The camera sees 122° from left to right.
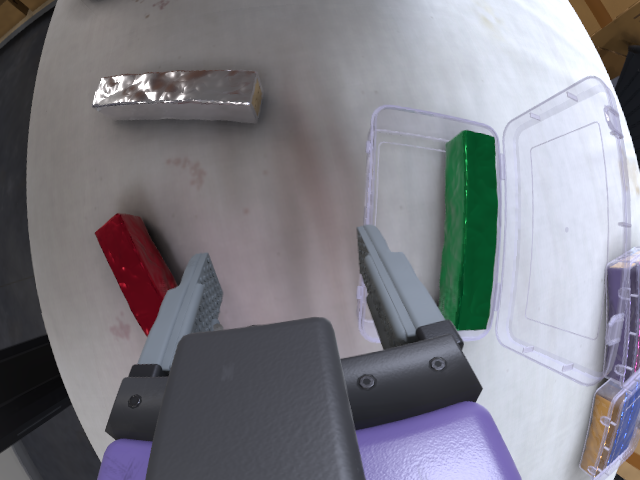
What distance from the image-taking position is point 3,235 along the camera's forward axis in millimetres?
929

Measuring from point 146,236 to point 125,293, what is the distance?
0.052m

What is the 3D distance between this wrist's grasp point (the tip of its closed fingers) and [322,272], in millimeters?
84

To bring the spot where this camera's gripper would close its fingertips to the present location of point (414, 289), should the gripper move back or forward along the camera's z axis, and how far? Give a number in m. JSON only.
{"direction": "back", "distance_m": 0.054}

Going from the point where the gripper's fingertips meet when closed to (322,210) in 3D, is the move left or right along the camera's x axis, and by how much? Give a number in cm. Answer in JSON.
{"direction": "right", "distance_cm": 2.0}

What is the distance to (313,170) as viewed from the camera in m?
0.238

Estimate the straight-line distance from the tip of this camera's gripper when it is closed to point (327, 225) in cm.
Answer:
8.8

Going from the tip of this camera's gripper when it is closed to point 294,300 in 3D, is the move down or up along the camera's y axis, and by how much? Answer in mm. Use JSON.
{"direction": "down", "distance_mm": 37}

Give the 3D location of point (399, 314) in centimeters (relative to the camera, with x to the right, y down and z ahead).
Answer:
(2.6, 2.4, 9.5)

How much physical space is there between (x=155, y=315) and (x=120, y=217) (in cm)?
7.9

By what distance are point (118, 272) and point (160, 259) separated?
3.9cm

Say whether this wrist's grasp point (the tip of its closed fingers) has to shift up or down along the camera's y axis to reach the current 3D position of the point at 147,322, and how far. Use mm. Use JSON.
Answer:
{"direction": "down", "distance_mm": 50}

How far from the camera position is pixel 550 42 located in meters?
0.253

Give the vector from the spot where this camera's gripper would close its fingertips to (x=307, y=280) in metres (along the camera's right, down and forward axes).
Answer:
(0.008, 0.021, 0.080)

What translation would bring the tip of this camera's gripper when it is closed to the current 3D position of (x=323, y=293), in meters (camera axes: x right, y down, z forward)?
(0.021, 0.031, 0.080)

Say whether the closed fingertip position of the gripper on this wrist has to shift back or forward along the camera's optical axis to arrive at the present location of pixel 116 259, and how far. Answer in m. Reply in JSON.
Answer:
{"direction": "forward", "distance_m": 0.036}

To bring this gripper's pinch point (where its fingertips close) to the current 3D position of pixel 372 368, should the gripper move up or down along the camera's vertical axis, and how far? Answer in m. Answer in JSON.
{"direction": "down", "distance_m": 0.019}

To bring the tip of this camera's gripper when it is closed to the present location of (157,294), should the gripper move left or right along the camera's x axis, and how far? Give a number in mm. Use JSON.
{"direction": "left", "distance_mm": 101}

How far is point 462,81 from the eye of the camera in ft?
0.804

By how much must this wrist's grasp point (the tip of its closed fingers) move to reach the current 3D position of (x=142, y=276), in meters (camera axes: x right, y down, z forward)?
(-0.112, 0.015, 0.037)
